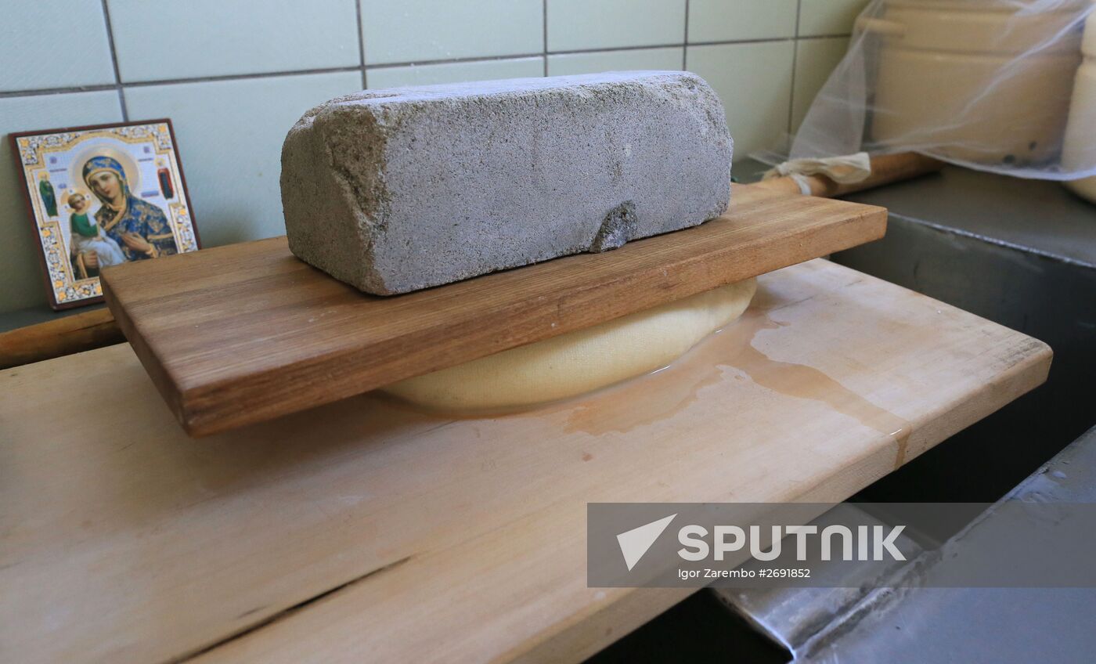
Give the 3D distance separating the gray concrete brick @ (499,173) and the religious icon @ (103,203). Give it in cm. The distance is about 32.7cm.
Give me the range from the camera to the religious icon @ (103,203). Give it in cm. It's roughly 69.9cm from the lens.
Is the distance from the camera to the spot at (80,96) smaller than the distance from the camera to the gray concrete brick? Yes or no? no
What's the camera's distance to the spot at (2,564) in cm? I'd say 47.3cm.
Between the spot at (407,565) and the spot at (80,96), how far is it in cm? 43.4cm
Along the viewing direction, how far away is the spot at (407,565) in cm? 47.5cm, roughly.
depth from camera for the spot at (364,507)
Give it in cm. That's 51.1cm.
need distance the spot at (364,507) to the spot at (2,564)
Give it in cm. The distance is about 17.3cm.
